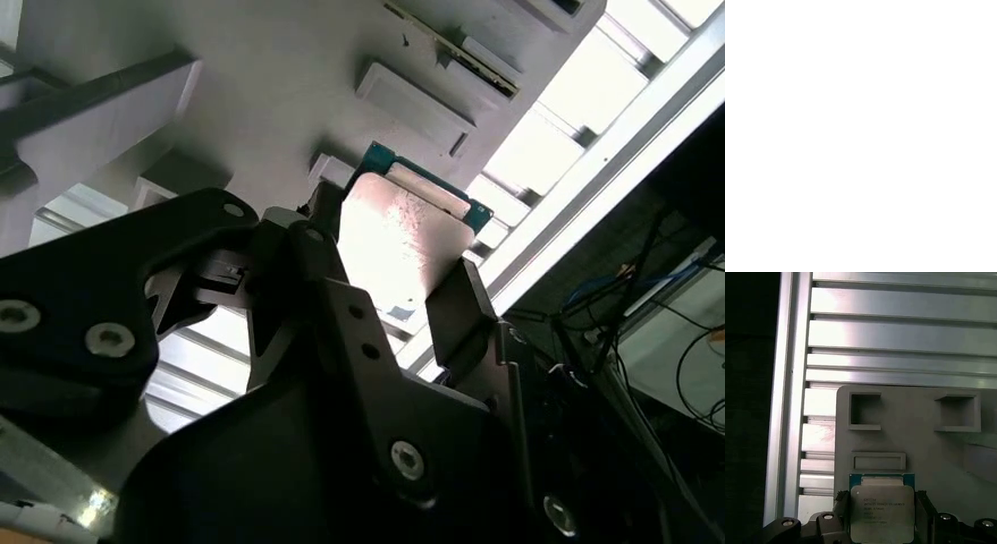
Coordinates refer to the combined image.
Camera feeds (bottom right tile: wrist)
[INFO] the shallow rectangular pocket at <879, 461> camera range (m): 0.23
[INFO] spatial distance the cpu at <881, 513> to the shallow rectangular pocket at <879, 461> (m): 0.09
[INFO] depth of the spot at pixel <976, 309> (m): 0.26
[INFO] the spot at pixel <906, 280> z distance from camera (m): 0.26
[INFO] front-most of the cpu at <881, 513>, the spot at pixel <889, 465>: cpu at <881, 513>
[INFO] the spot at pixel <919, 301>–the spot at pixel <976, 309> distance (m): 0.07
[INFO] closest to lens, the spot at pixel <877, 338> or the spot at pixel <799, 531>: spot at pixel <799, 531>
